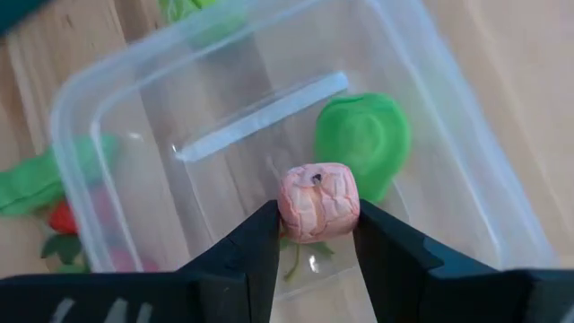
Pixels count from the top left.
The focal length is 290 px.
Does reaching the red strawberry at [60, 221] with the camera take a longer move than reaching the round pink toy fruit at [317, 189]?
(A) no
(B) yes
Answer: (B) yes
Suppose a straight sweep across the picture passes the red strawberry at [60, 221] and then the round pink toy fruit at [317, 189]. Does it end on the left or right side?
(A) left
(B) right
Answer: (B) right
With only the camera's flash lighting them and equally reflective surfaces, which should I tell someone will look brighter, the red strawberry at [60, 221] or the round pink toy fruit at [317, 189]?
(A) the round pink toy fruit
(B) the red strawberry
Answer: (A) the round pink toy fruit
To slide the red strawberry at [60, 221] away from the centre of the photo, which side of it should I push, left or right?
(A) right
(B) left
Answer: (A) right
